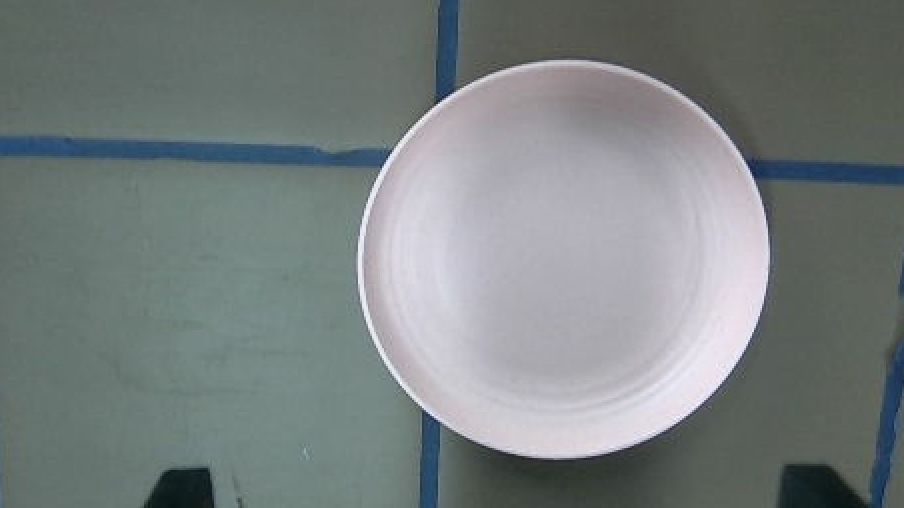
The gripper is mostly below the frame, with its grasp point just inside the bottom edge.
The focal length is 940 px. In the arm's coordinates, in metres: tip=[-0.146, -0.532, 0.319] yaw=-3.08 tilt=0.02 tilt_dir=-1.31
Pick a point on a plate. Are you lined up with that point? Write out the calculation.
Plate: pixel (563, 249)
Spot straight below the gripper: (466, 224)
Error right in the picture ≈ 0.048 m
Error up in the picture ≈ -0.013 m
Picture right, in the arm's axes = (cos(yaw), sin(yaw)) = (cos(-3.08), sin(-3.08)) = (-0.998, -0.062)
Picture up, in the arm's axes = (-sin(yaw), cos(yaw)) = (0.062, -0.998)
Move = error right × picture right + error up × picture up = 0.048 × (-0.998, -0.062) + (-0.013) × (0.062, -0.998) = (-0.049, 0.010) m
Target = tip + move = (-0.146, -0.532) + (-0.049, 0.010) = (-0.195, -0.522) m
Length of the move = √((-0.049)² + 0.010²) = 0.050 m
Lined up (within 0.02 m)? 0.050 ≥ 0.02, so no
